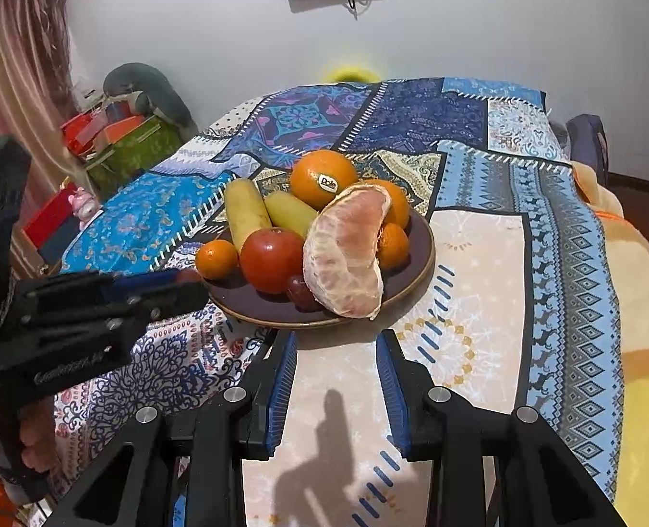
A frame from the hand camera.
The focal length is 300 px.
Q: Estimate how far from the lens the red apple @ (271, 260) is. I need it in inches.
A: 7.5
Q: what depth is the brown plate @ (419, 257) at
I need it in inches.
A: 8.4
Q: Tell me the distance between the camera and the patchwork cloth @ (558, 237). I need it in inches.
A: 7.7
Q: Could you tell me how far apart the brown plate @ (419, 257) and the patchwork cloth @ (558, 237) really are? I need it in inches.
A: 5.2
